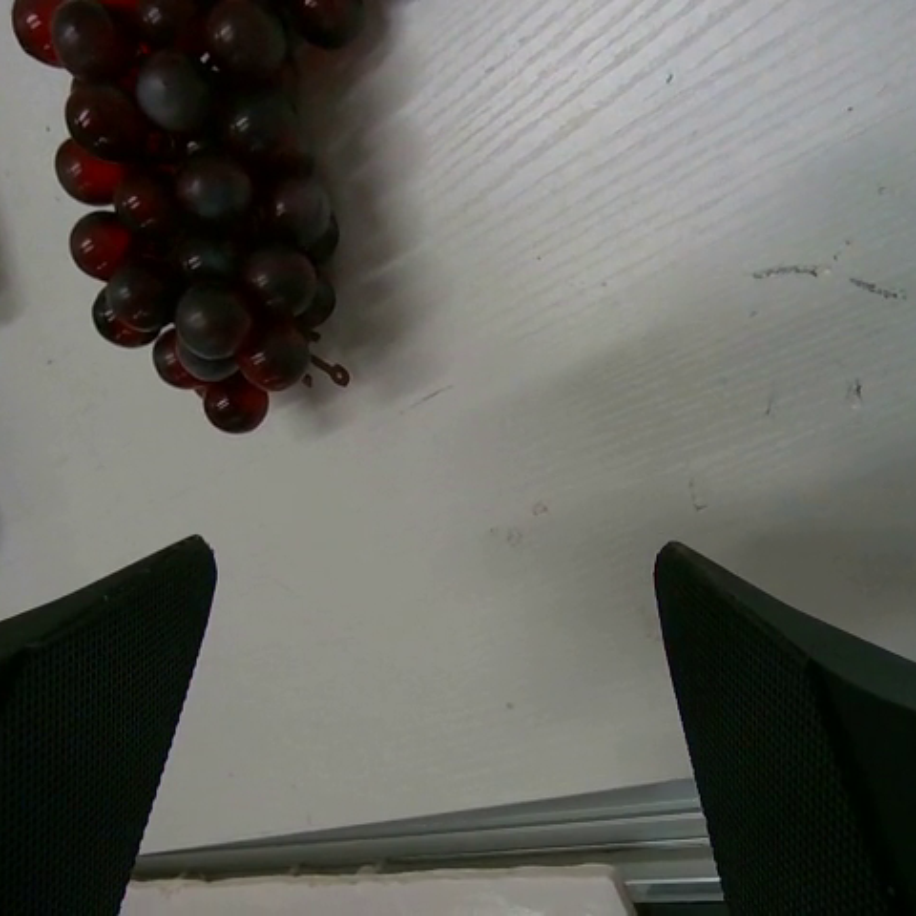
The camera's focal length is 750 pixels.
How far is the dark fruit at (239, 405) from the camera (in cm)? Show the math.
Physical size ≈ 1.9 cm
Endpoints: (205, 405), (268, 405)
Apparent size = 268 - 205 = 63 px
Depth = focal length * physical size / apparent size = 750 * 1.9 / 63 = 22.6 cm
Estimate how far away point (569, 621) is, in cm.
25.5
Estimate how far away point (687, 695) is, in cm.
12.9
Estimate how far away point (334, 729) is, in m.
0.324
